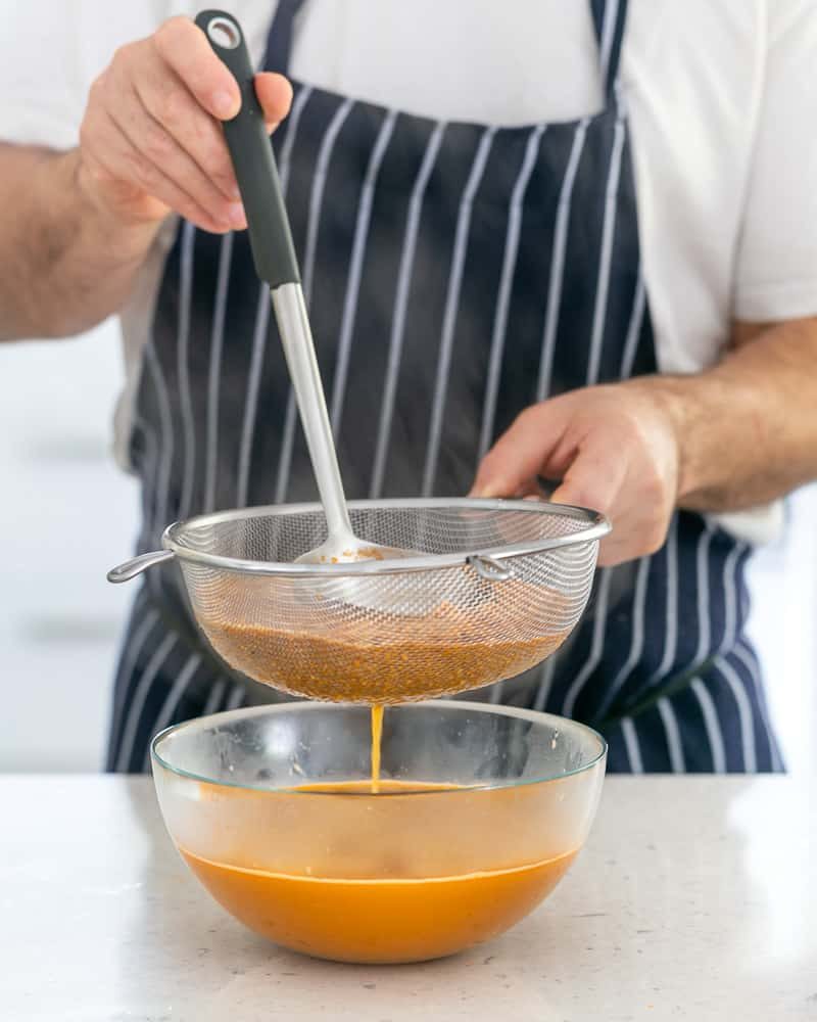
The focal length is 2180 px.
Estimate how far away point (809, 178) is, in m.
1.406
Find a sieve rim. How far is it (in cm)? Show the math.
Position in the image: (391, 564)
Opposite edges: (164, 549), (609, 527)
Apparent size = √((609 - 164)² + (549 - 527)²) = 446 px
Actual size ≈ 21.1 cm
Distance from the camera = focal length × actual size / apparent size = 2180 × 21.1 / 446 = 103.1 cm
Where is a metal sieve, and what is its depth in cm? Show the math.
Position in the image: (439, 593)
Opposite edges: (112, 581), (590, 585)
Apparent size = √((590 - 112)² + (585 - 581)²) = 478 px
Actual size ≈ 23.0 cm
Distance from the camera = focal length × actual size / apparent size = 2180 × 23.0 / 478 = 104.9 cm
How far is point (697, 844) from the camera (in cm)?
114.6
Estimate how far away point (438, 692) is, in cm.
106.5
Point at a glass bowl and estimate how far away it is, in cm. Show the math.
Position in the image: (390, 841)
Opposite edges: (166, 820), (592, 817)
Apparent size = √((592 - 166)² + (820 - 817)²) = 426 px
Actual size ≈ 18.9 cm
Distance from the camera = focal length × actual size / apparent size = 2180 × 18.9 / 426 = 96.7 cm
